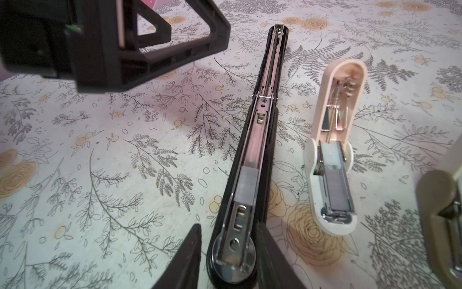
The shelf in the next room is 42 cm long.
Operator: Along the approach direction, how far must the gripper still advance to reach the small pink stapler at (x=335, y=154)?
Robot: 1.7 in
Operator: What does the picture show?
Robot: A long black stapler and a small pale pink one lie opened out on a patterned cloth, with a black gripper part at the upper left and another object cut off at the right edge.
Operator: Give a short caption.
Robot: Opened staplers lie on a leaf-patterned tablecloth.
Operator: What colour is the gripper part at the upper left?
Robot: Black.
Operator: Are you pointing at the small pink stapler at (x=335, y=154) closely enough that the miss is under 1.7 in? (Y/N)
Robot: N
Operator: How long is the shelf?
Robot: The shelf is 42 cm long.
